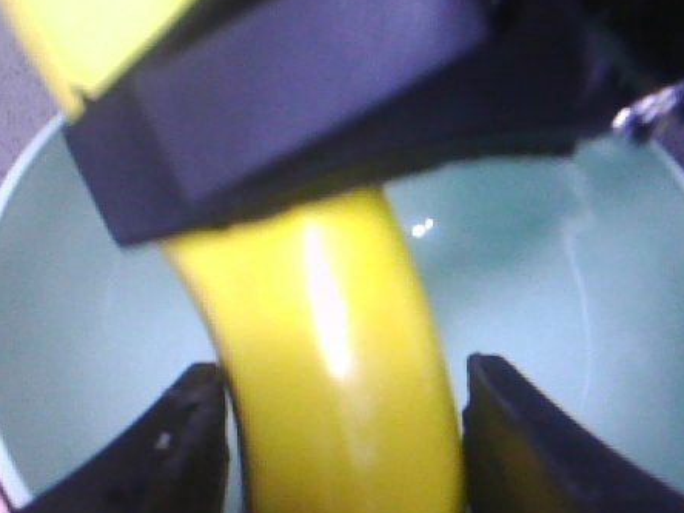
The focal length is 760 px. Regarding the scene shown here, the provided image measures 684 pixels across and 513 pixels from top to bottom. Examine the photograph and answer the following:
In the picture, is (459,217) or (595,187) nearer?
(595,187)

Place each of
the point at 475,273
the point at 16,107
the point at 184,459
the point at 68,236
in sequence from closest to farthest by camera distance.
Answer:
1. the point at 184,459
2. the point at 68,236
3. the point at 475,273
4. the point at 16,107

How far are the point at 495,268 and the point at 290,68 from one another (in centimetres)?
19.6

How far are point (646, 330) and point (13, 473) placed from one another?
6.90 inches

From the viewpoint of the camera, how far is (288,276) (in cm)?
10.2

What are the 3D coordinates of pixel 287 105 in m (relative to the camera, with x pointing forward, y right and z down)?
(0.096, -0.007, -0.019)

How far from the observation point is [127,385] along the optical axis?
23.5 cm

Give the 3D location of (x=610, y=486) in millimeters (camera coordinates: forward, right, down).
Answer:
(77, 27, 23)

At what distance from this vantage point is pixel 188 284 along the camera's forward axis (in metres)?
0.109

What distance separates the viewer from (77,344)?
0.221 metres

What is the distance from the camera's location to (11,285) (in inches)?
7.63

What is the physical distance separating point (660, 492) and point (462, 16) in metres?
0.061

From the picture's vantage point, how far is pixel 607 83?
10.3 cm

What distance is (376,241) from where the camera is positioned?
4.24 inches

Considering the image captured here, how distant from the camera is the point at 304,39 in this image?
0.097 metres

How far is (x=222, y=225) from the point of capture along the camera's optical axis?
10.3 cm

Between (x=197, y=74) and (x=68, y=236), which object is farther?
(x=68, y=236)

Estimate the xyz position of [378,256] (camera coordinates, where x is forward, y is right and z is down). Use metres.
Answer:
(0.107, 0.005, 0.000)

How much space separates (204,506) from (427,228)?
20.5 centimetres

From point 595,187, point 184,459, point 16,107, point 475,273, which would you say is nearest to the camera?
point 184,459

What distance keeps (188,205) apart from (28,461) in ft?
0.317

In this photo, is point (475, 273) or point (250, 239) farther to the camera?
point (475, 273)

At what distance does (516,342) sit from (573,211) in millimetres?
51
